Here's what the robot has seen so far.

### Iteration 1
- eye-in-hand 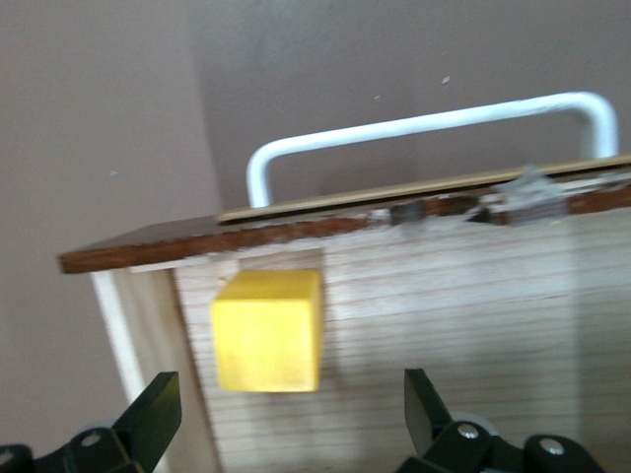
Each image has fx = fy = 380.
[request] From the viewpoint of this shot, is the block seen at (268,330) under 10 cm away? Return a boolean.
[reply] false
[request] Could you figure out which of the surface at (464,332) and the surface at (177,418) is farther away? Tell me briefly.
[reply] The surface at (464,332).

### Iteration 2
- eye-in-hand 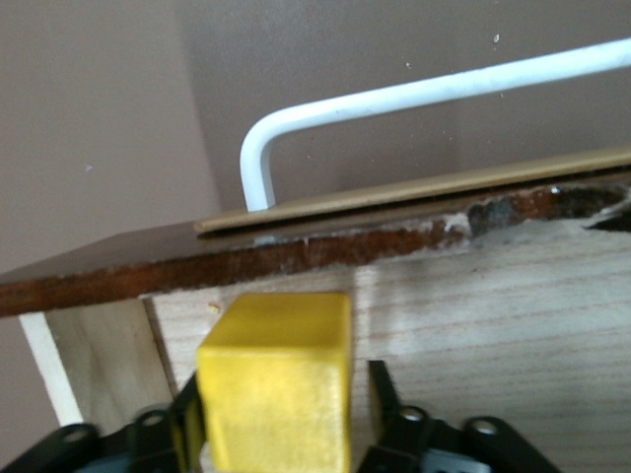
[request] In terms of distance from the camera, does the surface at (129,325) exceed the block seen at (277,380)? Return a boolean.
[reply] true
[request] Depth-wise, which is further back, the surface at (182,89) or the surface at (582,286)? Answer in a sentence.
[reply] My answer is the surface at (182,89).

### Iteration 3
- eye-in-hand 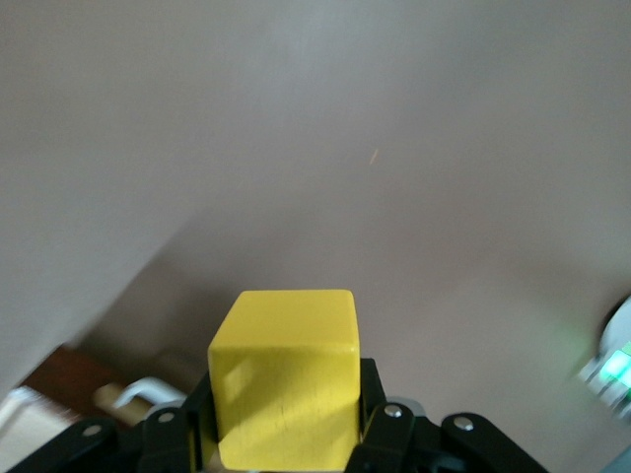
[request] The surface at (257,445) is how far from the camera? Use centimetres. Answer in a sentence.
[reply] The surface at (257,445) sits about 12.3 cm away.
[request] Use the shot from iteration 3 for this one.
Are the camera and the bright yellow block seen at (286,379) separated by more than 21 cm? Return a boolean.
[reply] false
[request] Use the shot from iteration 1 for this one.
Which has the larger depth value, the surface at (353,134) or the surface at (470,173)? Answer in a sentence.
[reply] The farther one is the surface at (470,173).
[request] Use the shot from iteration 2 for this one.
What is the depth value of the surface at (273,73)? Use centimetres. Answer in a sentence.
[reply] It's roughly 24.1 cm from the lens.
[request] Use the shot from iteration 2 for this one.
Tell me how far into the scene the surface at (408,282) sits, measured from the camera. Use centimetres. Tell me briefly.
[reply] 15.8 cm from the camera.
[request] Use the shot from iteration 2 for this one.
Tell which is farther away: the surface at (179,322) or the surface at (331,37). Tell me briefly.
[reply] The surface at (331,37), I'd say.
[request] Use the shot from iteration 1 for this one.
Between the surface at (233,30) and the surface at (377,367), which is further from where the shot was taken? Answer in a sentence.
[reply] The surface at (233,30) is more distant.
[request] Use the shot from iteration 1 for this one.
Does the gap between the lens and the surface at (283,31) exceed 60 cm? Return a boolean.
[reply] false
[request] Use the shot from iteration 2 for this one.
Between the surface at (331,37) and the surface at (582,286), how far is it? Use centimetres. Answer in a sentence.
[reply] It comes to 19.1 cm.
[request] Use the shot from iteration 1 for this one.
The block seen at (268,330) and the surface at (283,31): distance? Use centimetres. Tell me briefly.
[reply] About 22.8 cm, straight-line.
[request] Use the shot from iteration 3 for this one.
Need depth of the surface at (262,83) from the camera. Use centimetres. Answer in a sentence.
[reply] I'd estimate 44.6 cm.
